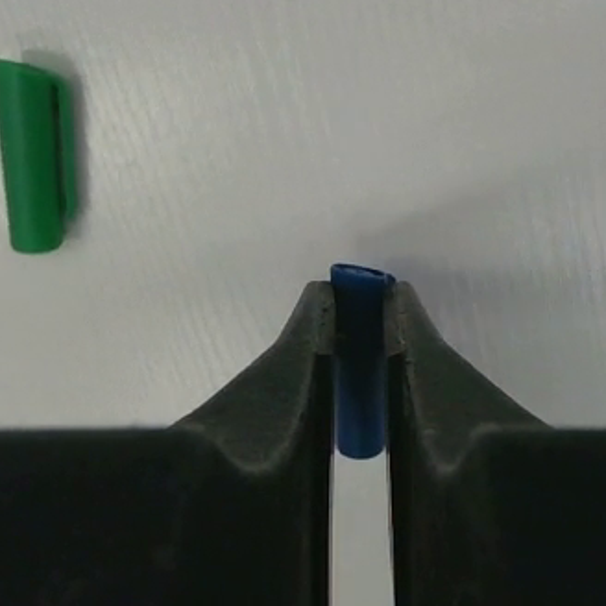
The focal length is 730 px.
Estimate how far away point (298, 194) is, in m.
0.16
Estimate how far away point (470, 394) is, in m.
0.09
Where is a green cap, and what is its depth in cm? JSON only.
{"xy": [32, 98], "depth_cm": 15.0}
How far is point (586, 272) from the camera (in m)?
0.16
